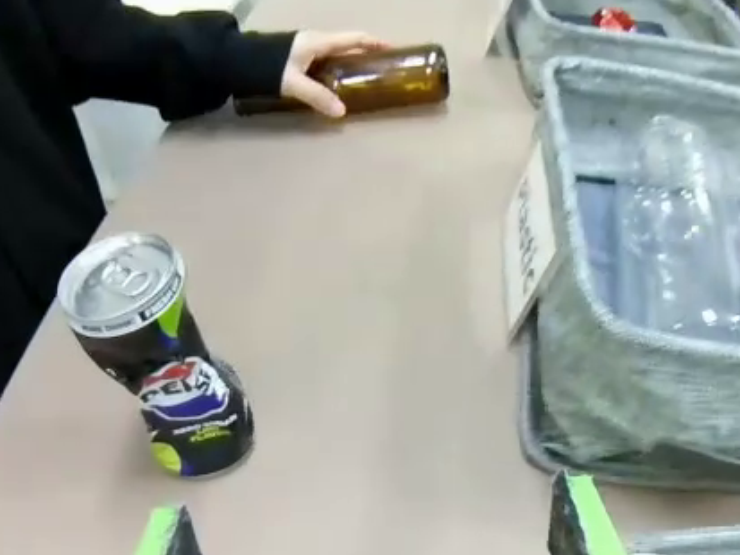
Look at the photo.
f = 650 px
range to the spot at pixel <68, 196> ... 0.507 m
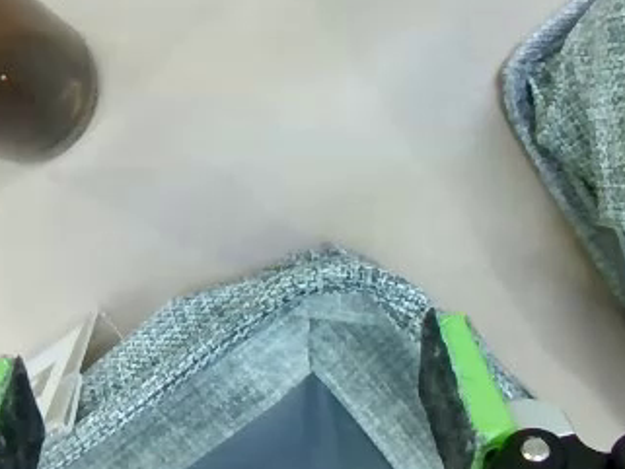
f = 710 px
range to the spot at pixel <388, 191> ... 0.244 m
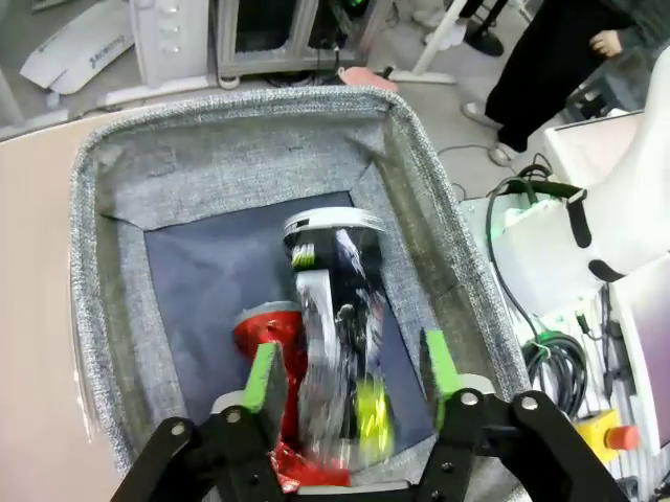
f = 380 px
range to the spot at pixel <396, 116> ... 0.261 m
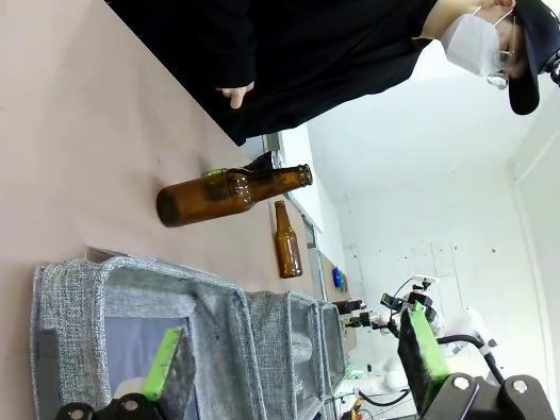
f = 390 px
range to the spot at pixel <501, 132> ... 2.992 m
